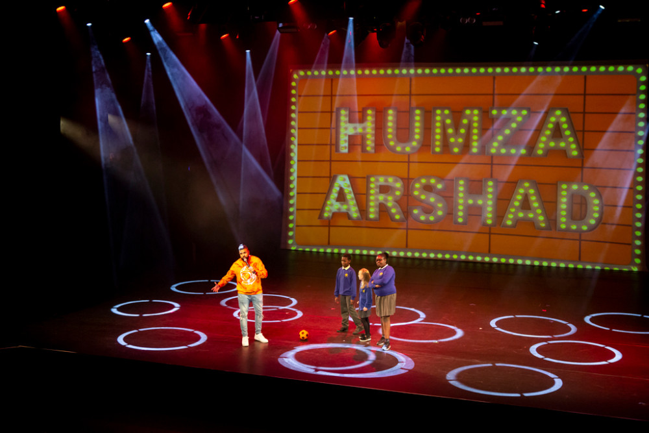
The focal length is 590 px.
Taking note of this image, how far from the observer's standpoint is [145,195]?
1520cm

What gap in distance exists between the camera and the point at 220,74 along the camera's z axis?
16.6 metres

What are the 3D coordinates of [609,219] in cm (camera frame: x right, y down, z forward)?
(683, 6, 1423)

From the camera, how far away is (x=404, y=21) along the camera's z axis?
13.7m

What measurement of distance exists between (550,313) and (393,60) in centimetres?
808

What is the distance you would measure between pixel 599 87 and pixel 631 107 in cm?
86

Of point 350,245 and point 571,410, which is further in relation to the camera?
point 350,245

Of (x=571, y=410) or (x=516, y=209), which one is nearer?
(x=571, y=410)

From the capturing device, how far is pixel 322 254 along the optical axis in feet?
52.7

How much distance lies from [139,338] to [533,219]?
9996 millimetres

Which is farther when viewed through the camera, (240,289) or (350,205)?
(350,205)

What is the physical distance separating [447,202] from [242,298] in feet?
27.7

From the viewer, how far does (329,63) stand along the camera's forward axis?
16.0 meters

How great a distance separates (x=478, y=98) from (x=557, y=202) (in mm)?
3234

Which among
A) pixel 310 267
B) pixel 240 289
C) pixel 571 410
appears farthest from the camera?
pixel 310 267

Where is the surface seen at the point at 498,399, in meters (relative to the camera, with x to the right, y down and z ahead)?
(1.88, 1.98, 6.45)

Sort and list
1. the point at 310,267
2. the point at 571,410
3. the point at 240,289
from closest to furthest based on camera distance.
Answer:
the point at 571,410
the point at 240,289
the point at 310,267

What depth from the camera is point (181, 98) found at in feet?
54.0

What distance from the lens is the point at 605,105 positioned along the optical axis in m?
14.1

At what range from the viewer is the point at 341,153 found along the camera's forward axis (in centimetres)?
1619

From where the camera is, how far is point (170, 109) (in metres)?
16.3

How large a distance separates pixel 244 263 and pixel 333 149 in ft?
27.5

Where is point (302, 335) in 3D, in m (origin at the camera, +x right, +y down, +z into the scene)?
(-0.32, 1.71, 8.54)
